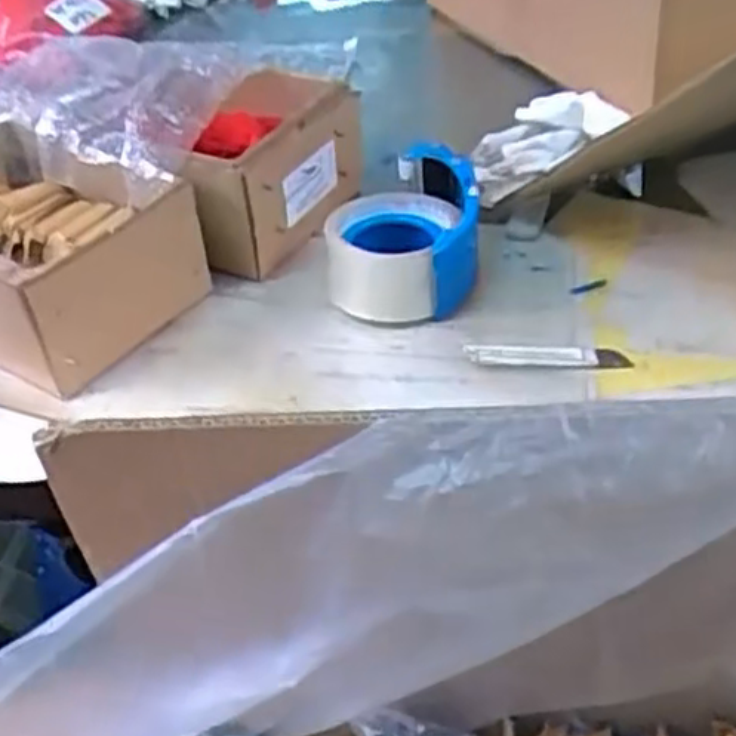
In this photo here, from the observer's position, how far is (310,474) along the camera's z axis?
38.3cm

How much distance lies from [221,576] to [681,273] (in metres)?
0.421

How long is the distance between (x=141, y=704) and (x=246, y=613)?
0.064m

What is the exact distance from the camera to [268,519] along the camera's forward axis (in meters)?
0.378

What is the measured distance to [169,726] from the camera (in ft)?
1.375

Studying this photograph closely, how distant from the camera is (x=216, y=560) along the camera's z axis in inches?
15.31

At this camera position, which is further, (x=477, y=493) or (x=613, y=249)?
(x=613, y=249)

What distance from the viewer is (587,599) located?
0.404 meters

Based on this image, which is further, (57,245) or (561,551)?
(57,245)

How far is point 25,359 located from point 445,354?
270 mm

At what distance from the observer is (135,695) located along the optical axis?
0.410 metres

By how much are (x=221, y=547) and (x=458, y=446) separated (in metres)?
0.104

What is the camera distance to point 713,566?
16.88 inches

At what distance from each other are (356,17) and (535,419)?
2.437 feet

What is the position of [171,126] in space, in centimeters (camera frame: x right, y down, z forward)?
(-13.6, -16.7, 66.6)

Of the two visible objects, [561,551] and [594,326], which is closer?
[561,551]

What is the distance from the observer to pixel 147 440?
0.406 meters

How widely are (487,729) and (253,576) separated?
22.5 cm

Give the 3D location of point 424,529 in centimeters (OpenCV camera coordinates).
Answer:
(2.2, 6.4, 37.6)

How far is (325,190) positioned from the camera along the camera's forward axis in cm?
74.5

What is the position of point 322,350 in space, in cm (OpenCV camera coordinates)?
(-3.0, -1.2, 62.9)
